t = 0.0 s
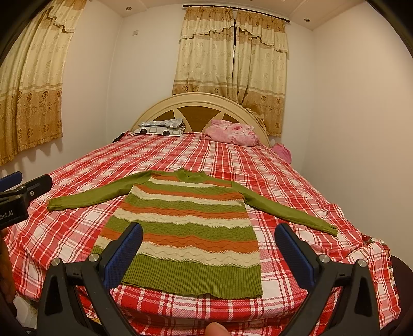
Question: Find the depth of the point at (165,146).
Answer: Somewhere near 1.22 meters.

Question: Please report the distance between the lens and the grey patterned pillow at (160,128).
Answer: I'd say 1.70 meters.

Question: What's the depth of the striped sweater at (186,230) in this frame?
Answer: 0.38 meters from the camera.

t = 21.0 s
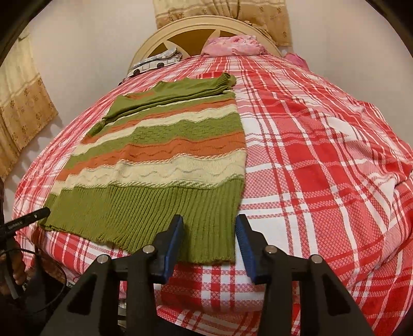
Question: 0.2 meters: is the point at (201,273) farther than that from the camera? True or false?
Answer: False.

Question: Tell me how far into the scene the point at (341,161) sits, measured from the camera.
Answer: Its depth is about 0.14 meters.

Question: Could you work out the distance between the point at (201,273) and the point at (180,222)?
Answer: It's about 0.04 meters.

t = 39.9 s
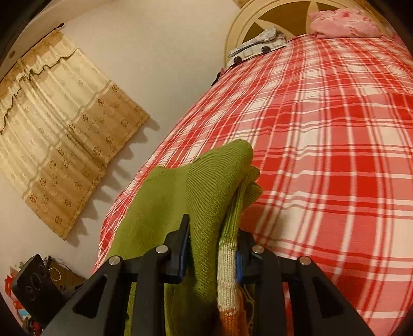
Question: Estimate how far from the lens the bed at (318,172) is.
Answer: Looks like 0.19 meters.

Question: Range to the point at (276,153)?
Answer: Estimated at 0.26 meters.

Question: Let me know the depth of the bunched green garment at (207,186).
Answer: Around 0.10 meters.

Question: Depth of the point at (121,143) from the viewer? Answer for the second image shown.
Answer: The camera is 0.24 meters from the point at (121,143).

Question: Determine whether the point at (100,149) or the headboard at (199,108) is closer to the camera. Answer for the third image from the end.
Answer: The point at (100,149), it seems.

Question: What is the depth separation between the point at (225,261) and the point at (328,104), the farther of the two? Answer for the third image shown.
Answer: 0.15 meters, approximately.

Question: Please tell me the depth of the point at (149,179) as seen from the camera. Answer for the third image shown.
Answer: The depth is 0.26 meters.

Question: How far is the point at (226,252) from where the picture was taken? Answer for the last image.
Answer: 0.08 meters.

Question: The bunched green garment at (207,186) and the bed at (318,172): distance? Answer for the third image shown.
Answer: roughly 0.18 meters

